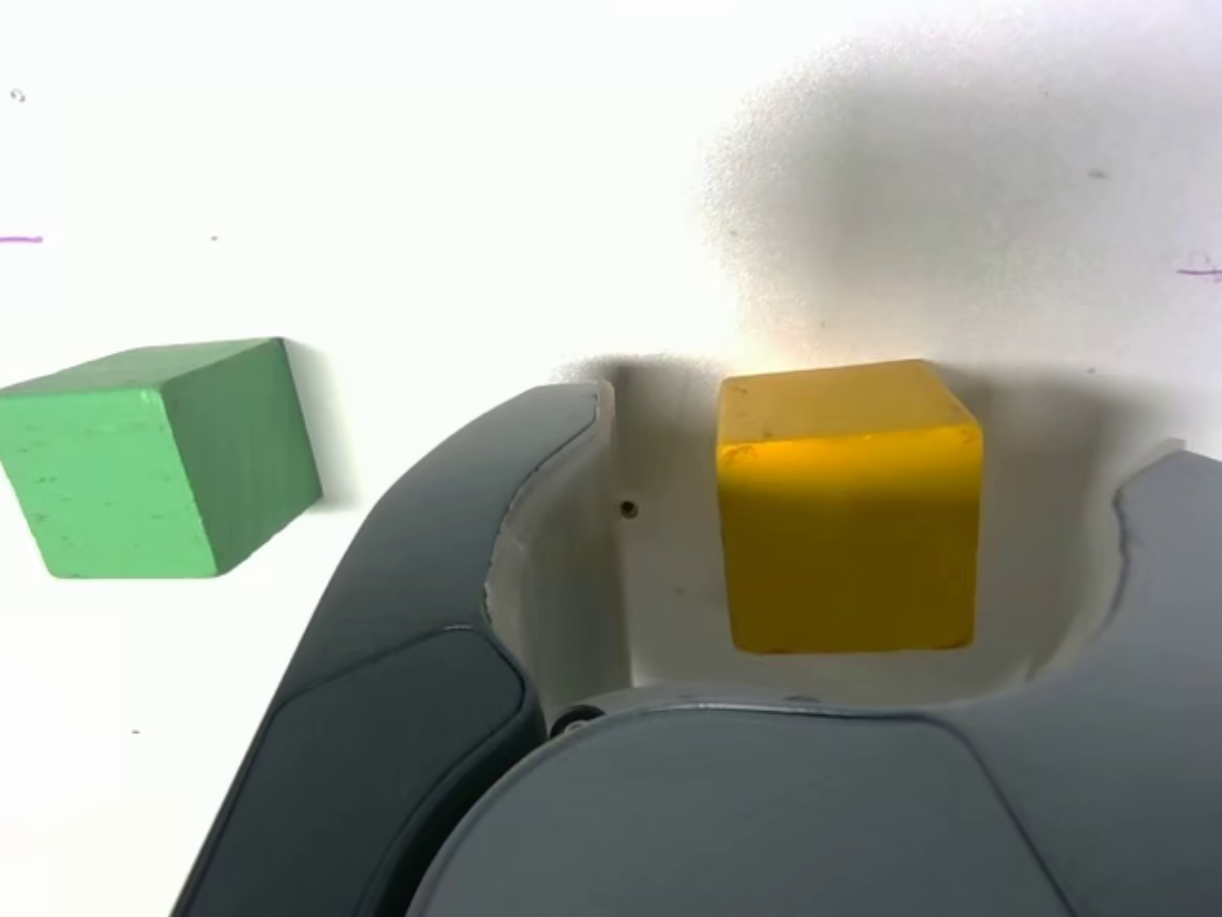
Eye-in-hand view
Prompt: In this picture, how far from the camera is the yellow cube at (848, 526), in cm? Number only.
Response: 11.6

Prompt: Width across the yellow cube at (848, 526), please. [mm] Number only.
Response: 40

